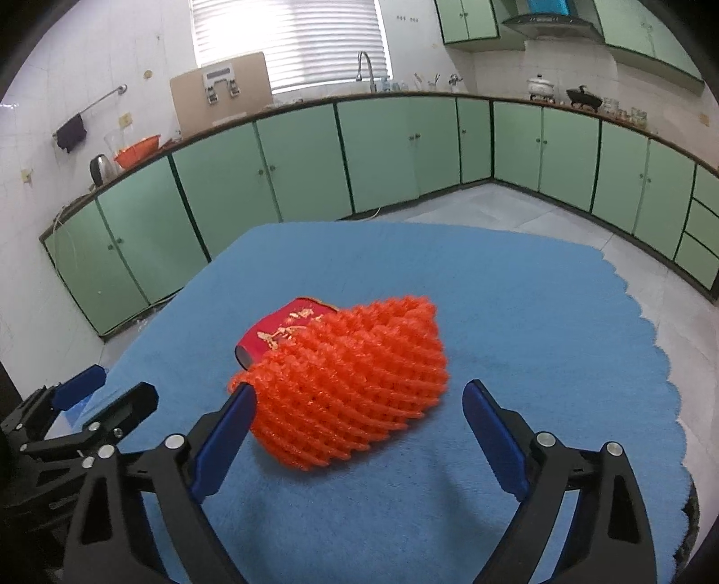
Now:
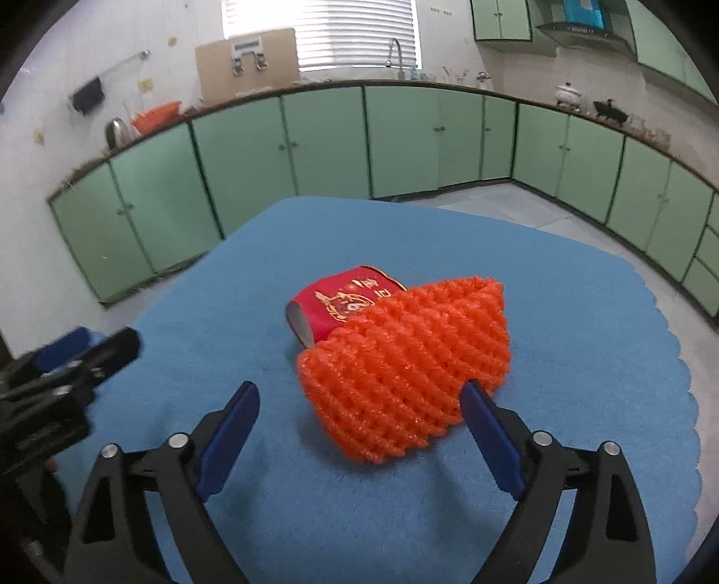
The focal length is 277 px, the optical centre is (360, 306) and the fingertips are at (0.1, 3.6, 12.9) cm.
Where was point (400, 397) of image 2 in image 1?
[316, 419]
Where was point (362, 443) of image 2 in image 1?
[288, 454]
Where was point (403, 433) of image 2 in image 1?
[321, 448]
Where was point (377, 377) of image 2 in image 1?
[291, 402]
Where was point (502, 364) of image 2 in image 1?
[433, 386]
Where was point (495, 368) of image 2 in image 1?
[425, 390]
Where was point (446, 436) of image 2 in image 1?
[371, 450]
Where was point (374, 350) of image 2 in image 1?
[287, 379]
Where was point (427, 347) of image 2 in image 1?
[339, 375]
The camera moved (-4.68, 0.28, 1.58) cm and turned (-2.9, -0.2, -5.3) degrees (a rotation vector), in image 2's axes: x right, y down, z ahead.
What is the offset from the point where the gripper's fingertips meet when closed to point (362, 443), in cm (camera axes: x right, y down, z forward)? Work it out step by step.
Same point in image 1: (288, 454)
Lens distortion: too large to triangulate
Depth ≈ 11.6 cm
Right of the camera ≈ 0.1 cm
Down from the camera ≈ 6.3 cm
Offset = (right, down, depth) - fingertips = (0.1, 6.3, 11.6) - (0.1, 3.6, 12.9) = (0.0, 2.7, -1.3) cm
Between the fingers? no
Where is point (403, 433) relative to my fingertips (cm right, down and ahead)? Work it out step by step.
Same point in image 1: (321, 448)
Lens distortion: too large to triangulate
Depth ≈ 11.7 cm
Right of the camera ≈ 2.0 cm
Down from the camera ≈ 5.9 cm
Offset = (right, down, depth) - fingertips = (2.0, 5.9, 11.7) - (0.1, 3.6, 12.9) = (1.9, 2.3, -1.2) cm
Between the fingers? no
